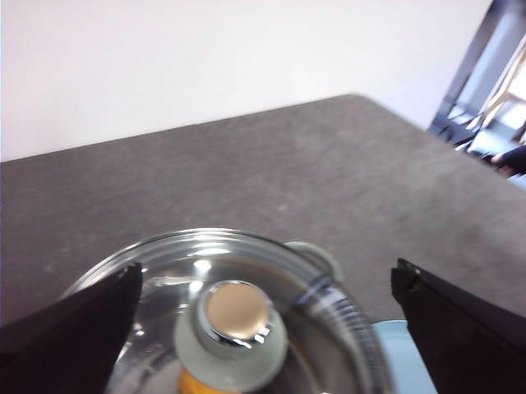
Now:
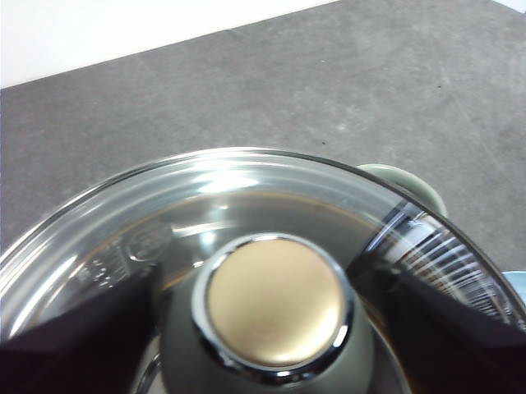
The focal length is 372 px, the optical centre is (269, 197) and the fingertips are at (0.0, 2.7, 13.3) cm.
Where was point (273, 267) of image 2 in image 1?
[236, 297]
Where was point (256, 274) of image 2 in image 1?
[227, 300]
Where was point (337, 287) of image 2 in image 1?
[267, 308]
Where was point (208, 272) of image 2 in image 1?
[205, 296]
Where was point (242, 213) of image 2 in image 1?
[215, 270]
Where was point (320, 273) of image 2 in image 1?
[260, 301]
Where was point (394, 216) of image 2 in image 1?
[316, 282]
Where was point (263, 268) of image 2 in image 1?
[231, 297]
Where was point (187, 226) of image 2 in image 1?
[177, 279]
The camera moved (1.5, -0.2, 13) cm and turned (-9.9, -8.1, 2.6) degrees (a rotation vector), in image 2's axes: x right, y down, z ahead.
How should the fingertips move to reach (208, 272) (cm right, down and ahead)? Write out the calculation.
In image 1: (205, 296)
Lens distortion: small
Corrected for the turn = (205, 296) rotated by (9.9, 8.1, -2.6) degrees = (262, 230)
Disparity in x = 262 - 208 = 54 px
Pixels from centre = 262 - 269 = -7 px
Depth = (focal length * move right - pixels from centre * move ahead) / disparity = (372 * 1.5 - (-7) * 13) / 54 = (558 - (-91)) / 54 = 649 / 54 = 12.0 cm
Right of the camera = (x - centre x) * depth / focal length = (208 - 269) * 12.0 / 372 = -2.0 cm
Down from the camera = (y - centre y) * depth / focal length = (272 - 197) * 12.0 / 372 = 2.4 cm
From the fingertips = (right, down, depth) - fingertips = (-2.0, 2.4, 12.0) - (0.0, 2.7, 13.3) = (-2.0, -0.3, -1.3) cm
If I closed now, would that point be between the fingertips? yes
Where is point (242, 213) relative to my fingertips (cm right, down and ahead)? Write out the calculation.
In image 1: (215, 270)
Lens distortion: small
Corrected for the turn = (215, 270) rotated by (9.9, 8.1, -2.6) degrees = (270, 205)
Disparity in x = 270 - 242 = 28 px
Pixels from centre = 270 - 269 = 1 px
Depth = (focal length * move right - pixels from centre * move ahead) / disparity = (372 * 1.5 - 1 * 13) / 28 = (558 - 13) / 28 = 545 / 28 = 19.5 cm
Right of the camera = (x - centre x) * depth / focal length = (242 - 269) * 19.5 / 372 = -1.4 cm
Down from the camera = (y - centre y) * depth / focal length = (213 - 197) * 19.5 / 372 = 0.8 cm
From the fingertips = (right, down, depth) - fingertips = (-1.4, 0.8, 19.5) - (0.0, 2.7, 13.3) = (-1.4, -1.9, 6.2) cm
If I closed now, would that point be between the fingertips? no
